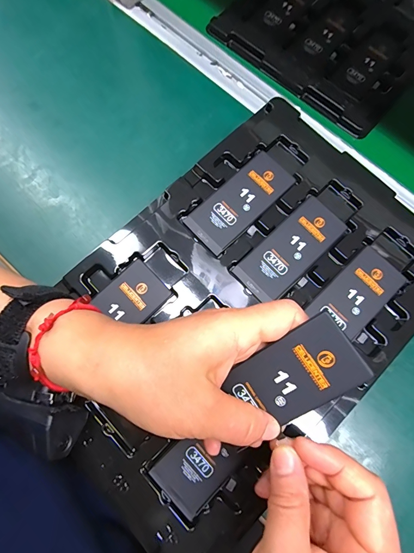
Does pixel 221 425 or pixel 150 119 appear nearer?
pixel 221 425

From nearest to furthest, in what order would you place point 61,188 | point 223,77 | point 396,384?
point 396,384 → point 61,188 → point 223,77

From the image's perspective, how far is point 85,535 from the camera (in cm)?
21.7

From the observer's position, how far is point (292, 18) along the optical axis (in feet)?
1.332

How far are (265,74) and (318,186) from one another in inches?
7.53

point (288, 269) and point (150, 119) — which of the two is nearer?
point (288, 269)

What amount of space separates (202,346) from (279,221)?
0.521ft

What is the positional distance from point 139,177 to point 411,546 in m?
0.420

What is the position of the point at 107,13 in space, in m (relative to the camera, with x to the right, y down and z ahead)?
(-0.123, -0.325, 0.414)

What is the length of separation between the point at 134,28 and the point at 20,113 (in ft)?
0.571

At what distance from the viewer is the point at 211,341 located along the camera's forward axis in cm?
16.9

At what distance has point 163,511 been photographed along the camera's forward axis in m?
0.234

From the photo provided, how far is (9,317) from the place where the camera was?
0.636ft

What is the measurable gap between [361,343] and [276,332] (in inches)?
4.59

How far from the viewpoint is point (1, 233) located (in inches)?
13.08

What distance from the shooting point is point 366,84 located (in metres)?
0.383

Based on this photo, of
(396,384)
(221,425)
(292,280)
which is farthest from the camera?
(396,384)

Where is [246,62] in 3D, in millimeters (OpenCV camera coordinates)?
(47, -256, 401)

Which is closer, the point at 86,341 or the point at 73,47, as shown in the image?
the point at 86,341

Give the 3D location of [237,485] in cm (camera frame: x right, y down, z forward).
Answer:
(2.2, 14.7, 23.7)

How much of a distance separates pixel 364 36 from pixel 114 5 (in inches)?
12.08

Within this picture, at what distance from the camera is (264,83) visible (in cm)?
39.5

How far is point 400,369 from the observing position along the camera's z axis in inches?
12.23
